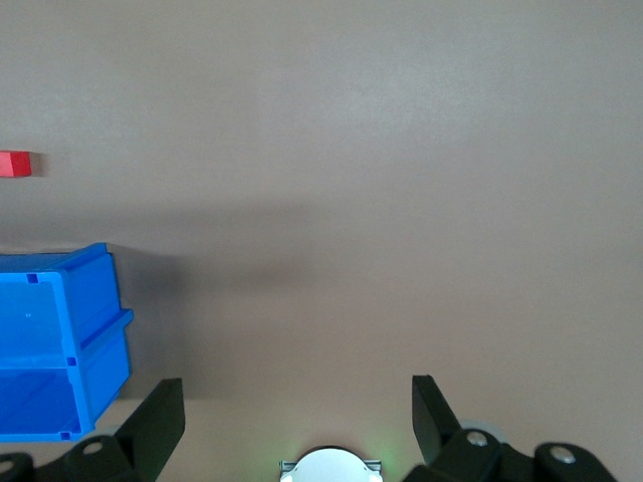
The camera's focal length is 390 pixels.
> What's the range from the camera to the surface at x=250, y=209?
600 millimeters.
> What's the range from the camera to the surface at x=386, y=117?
561 millimeters.
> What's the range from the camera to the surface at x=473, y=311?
631 millimeters.
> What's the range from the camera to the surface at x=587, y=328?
633 millimeters.
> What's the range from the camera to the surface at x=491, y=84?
546 millimeters.
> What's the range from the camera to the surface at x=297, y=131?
570 millimeters.
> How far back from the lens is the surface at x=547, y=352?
646 millimeters.
